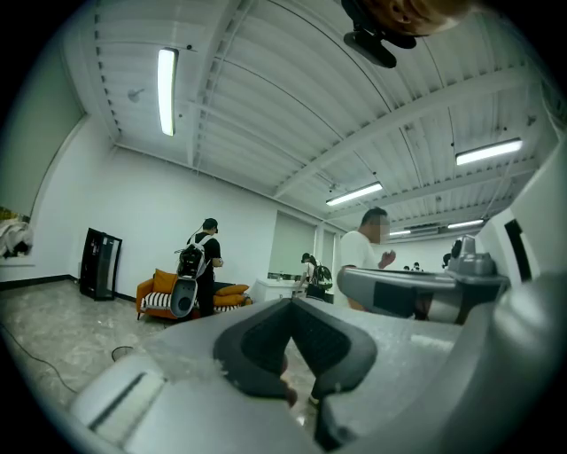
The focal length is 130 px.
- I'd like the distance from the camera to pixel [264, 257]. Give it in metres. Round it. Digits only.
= 2.9
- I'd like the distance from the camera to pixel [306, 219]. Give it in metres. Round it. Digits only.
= 3.8
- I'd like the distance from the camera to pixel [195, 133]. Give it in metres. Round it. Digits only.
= 1.5
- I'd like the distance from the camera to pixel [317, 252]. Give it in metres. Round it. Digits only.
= 4.0
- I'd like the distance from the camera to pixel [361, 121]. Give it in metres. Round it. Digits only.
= 1.2
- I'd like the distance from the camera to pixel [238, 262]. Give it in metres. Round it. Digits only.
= 2.6
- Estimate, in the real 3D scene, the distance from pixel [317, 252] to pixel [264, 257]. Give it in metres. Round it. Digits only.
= 1.8
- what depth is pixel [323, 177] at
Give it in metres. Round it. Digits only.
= 2.4
